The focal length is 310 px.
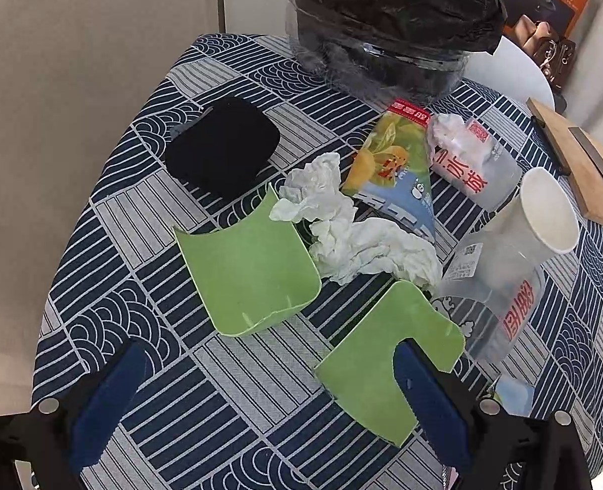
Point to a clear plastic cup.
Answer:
(493, 310)

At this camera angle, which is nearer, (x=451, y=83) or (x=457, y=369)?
(x=457, y=369)

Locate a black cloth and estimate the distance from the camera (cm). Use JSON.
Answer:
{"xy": [221, 150], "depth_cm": 21.4}

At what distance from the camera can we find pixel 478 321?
0.217 meters

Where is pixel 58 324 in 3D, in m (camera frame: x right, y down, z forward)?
(-0.184, 0.061, 0.175)

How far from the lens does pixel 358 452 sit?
0.167m

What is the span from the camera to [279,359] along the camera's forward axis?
0.625 feet

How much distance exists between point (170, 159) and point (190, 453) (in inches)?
8.13

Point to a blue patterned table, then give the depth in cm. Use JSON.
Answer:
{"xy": [219, 440], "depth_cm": 16.1}

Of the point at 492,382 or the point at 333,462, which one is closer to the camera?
the point at 333,462

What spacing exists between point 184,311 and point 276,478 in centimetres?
13.0

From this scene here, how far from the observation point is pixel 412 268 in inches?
7.84

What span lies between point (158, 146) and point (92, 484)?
11.65 inches

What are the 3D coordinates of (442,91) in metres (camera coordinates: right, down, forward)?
(0.171, -0.181, 0.305)

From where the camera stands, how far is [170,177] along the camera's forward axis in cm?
24.6

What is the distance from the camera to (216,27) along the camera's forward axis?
1036mm

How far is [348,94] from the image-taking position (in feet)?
1.064

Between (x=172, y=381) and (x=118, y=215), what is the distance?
5.60 inches

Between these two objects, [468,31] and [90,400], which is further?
[468,31]

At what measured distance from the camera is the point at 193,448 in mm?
155

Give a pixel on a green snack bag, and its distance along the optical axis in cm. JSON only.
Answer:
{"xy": [394, 165], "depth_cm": 23.0}
